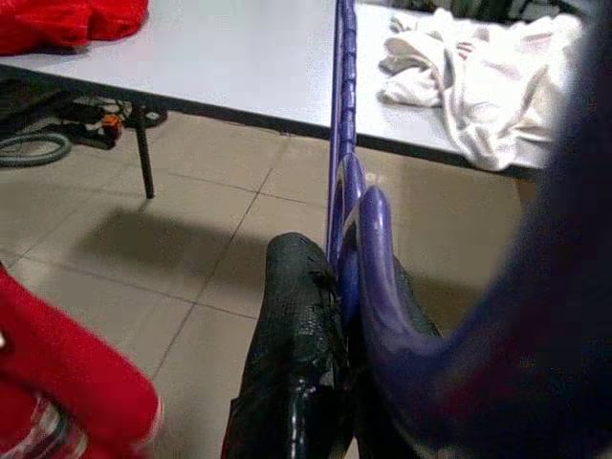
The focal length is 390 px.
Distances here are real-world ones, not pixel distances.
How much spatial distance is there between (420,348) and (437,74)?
1.541ft

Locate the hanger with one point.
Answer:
(344, 142)

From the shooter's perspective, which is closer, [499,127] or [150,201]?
[499,127]

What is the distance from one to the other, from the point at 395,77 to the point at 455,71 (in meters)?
0.07

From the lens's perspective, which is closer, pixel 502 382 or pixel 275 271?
pixel 502 382

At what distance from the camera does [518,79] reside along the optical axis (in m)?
0.44

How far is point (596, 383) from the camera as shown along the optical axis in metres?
0.05

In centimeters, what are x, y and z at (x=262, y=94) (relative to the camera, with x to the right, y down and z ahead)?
(-4.6, -15.0, 43.8)

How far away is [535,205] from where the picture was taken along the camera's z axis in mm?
61

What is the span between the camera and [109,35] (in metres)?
0.52

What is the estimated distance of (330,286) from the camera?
0.07m

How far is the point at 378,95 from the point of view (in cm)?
47.1

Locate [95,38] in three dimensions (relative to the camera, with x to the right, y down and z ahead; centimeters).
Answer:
(-27.9, -25.3, 51.9)

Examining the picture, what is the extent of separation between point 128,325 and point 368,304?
3.469 ft

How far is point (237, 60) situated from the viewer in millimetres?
516

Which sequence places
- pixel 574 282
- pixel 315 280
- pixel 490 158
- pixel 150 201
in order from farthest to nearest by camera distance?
pixel 150 201, pixel 490 158, pixel 315 280, pixel 574 282

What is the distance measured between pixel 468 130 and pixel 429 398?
38.1 cm

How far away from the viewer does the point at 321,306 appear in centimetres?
6.6
